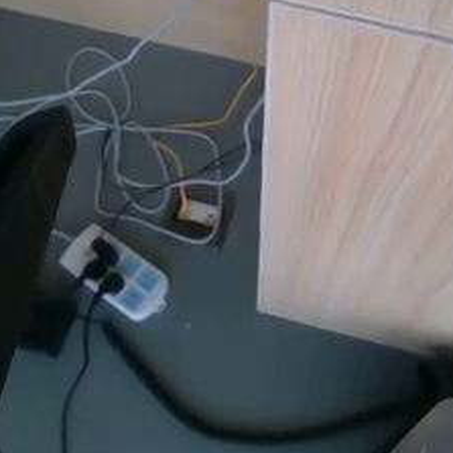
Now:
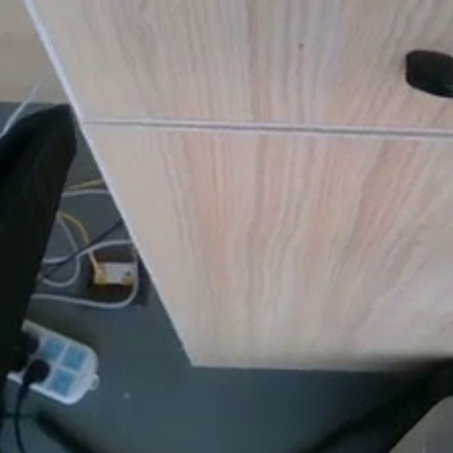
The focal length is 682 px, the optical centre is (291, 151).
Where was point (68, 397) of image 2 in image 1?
[135, 313]
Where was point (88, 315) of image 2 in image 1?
[167, 245]
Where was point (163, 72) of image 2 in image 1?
out of view
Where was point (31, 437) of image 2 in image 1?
[96, 341]
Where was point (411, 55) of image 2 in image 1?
out of view
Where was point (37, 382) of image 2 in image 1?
[110, 293]
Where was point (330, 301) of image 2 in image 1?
[418, 257]
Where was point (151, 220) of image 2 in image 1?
[289, 125]
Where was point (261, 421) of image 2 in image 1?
[310, 379]
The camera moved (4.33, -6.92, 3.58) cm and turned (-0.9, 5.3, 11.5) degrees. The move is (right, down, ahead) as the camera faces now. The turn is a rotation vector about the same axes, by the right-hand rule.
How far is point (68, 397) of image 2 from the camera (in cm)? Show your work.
Same point in image 1: (135, 313)
Lens distortion: small
Corrected for the turn = (135, 313) rotated by (0.9, -5.3, -11.5) degrees = (104, 340)
Parallax in y = 340 - 397 = -57 px
Pixels from centre = 340 - 151 = 189 px
Depth = (focal length · move down - pixels from centre · move ahead) / parallax = (682 · (-6.92) - 189 · 3.58) / (-57) = (-4719.44 - 676.62) / (-57) = -5396.06 / (-57) = 94.7 cm
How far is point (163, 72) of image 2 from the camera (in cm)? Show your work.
Same point in image 1: out of view, so can't triangulate
Depth ≈ 30.5 cm
